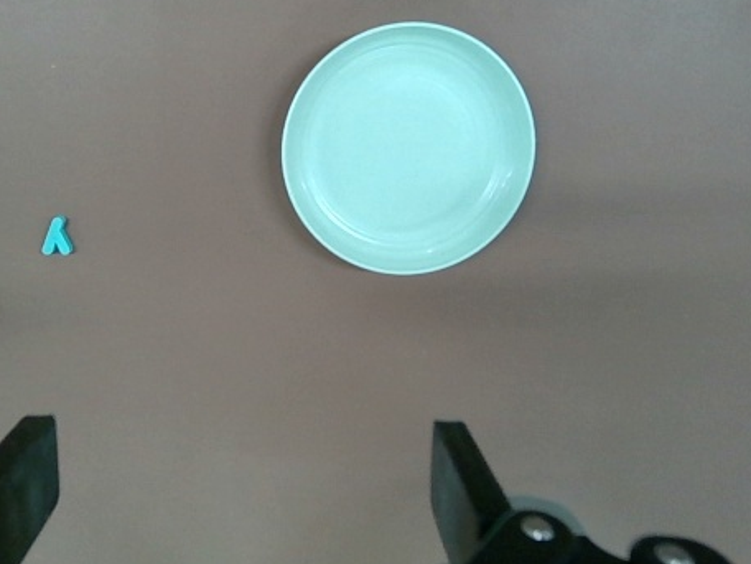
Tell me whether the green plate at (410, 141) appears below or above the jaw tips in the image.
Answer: Above.
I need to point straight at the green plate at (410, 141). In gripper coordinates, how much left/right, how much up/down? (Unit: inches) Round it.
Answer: Right 4 in and up 3 in.
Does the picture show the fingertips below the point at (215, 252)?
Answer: Yes.
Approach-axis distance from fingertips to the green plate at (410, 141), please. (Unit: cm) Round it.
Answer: 36 cm.
